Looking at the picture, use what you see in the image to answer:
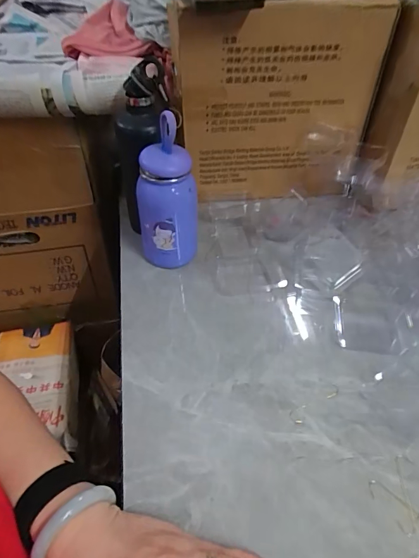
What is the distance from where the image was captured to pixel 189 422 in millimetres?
360

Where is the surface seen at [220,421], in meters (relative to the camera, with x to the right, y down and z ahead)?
(0.011, 0.138, 0.359)

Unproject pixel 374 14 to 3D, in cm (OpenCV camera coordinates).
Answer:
(21.1, -33.9, 47.5)

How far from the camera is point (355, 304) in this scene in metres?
0.465

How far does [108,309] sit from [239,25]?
598 millimetres

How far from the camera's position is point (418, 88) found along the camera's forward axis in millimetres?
480

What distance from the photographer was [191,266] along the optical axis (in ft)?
1.720

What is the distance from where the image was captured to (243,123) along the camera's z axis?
55.6 centimetres

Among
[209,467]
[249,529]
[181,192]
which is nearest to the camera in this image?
[249,529]

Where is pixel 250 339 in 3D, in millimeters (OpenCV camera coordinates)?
(47, 70, 430)

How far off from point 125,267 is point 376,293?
1.114 feet

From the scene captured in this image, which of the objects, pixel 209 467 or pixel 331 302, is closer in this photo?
pixel 209 467

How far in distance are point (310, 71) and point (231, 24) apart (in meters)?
0.129

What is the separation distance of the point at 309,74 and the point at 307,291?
30.4 cm

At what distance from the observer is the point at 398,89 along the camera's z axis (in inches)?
20.28

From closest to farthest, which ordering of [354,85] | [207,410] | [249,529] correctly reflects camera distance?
[249,529]
[207,410]
[354,85]

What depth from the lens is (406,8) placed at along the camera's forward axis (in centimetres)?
47.3

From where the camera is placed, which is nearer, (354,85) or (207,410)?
(207,410)

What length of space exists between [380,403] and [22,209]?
60.6cm

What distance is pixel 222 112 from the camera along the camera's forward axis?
1.779 ft

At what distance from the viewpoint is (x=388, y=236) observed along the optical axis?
537 millimetres

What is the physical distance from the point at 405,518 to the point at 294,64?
530 millimetres
